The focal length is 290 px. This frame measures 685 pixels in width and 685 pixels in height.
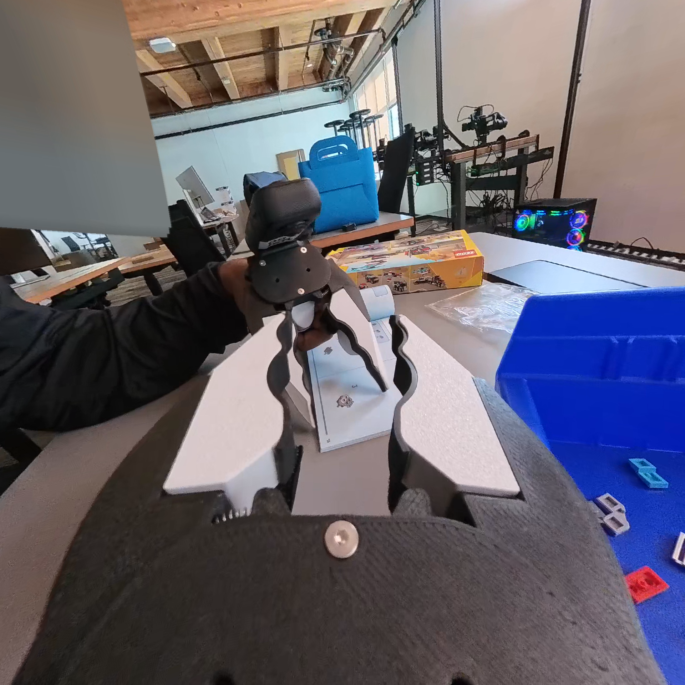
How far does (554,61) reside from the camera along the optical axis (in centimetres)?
235.8

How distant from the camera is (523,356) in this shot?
6.91 inches

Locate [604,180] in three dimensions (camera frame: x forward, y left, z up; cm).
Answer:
(227.4, -207.0, 128.3)

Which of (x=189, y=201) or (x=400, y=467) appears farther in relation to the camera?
(x=189, y=201)

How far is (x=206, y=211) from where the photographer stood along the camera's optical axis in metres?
4.63

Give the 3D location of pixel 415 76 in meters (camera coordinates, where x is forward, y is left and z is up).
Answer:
(3.793, -0.968, 3.510)

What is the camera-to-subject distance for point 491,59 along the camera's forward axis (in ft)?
9.51

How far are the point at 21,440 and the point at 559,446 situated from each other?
188.3 cm

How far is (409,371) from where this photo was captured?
9.7 centimetres

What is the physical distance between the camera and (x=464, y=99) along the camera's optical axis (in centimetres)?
336.6

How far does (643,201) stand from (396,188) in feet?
6.71

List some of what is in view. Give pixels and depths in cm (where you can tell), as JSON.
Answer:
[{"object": "booklet", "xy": [355, 419], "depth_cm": 24.7}, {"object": "clear bag", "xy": [482, 307]}, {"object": "bin", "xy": [593, 389], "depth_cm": 16.9}, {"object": "yellow Lego box", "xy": [407, 263], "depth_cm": 44.7}]

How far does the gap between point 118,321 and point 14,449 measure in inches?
61.48

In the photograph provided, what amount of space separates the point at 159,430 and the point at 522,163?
3.06 meters

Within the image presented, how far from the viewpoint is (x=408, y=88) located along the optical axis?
3.97 m

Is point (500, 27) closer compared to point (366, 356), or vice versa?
point (366, 356)

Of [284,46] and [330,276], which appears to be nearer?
[330,276]

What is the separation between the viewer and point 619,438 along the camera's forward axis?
0.580ft
